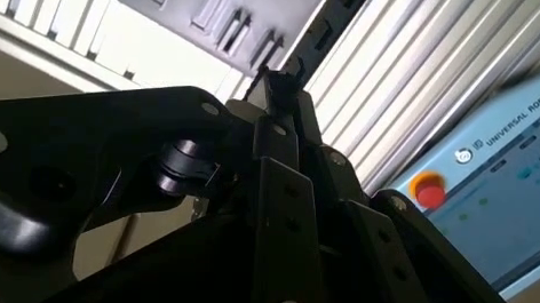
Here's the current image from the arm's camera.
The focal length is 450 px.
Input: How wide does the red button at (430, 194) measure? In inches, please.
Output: Something like 1.1 inches.
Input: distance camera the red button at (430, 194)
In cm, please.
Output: It's 44.7 centimeters away.
